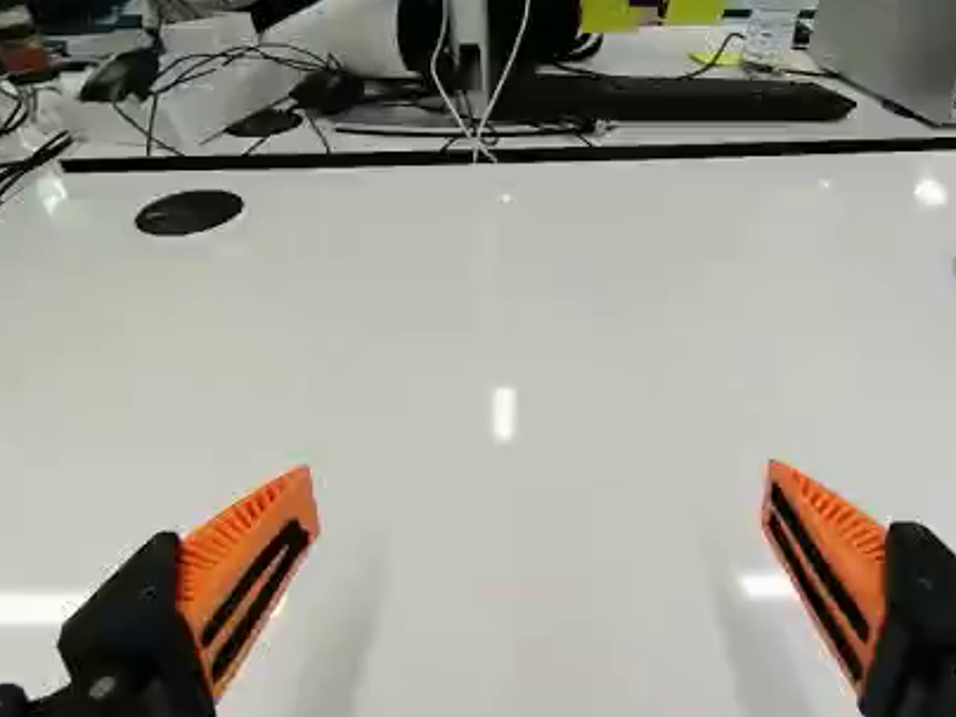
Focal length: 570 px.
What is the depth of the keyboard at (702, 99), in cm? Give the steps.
Real span ≈ 43.4 cm
Edges: (500, 99), (853, 99)
Span in the image = 853 − 500 = 353 px
Depth = focal length × real span / span in the image = 570 × 43.4 / 353 = 70.1 cm
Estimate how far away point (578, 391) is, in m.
0.34
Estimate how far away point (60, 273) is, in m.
0.41
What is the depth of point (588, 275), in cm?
44.1
